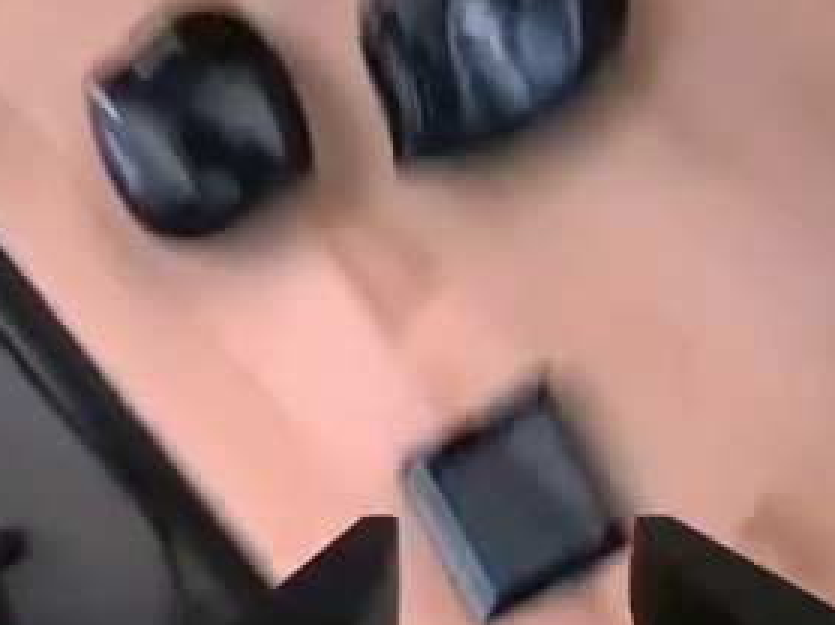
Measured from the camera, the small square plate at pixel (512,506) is 32 cm away.
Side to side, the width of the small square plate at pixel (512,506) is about 6 cm.
